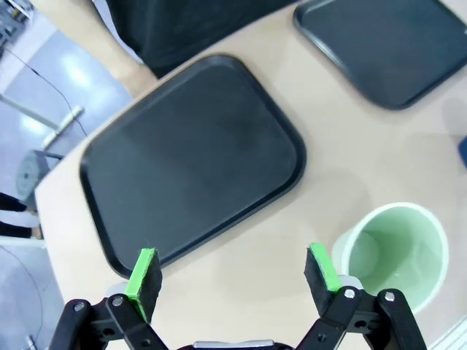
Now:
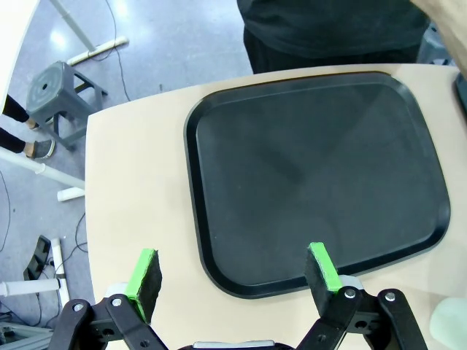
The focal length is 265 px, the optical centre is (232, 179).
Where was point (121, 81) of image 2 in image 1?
hidden
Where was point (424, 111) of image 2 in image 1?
[258, 67]
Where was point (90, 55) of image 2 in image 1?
[57, 134]
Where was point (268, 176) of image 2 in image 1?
[134, 185]
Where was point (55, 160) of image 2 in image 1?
hidden
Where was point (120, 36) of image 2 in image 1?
[75, 106]
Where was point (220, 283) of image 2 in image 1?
[121, 272]
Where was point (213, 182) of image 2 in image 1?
[104, 203]
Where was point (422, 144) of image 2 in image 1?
[258, 97]
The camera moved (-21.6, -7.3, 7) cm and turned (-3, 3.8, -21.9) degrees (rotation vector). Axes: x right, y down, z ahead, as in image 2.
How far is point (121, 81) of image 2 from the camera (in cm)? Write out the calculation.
Same point in image 1: hidden, so can't triangulate
Depth by eye ≈ 145.1 cm
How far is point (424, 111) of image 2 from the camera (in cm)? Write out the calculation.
Same point in image 1: (258, 67)
Lens distortion: too large to triangulate
Depth by eye ≈ 32.9 cm
